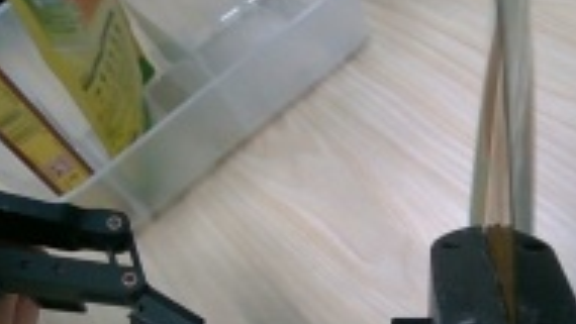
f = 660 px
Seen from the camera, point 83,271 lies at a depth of twenty-four centimetres.
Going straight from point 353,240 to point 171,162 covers twelve centimetres.
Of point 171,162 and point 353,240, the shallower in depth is point 353,240.
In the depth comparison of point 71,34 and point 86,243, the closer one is point 86,243.
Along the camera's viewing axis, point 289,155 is forty centimetres out.
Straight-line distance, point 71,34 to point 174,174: nine centimetres.
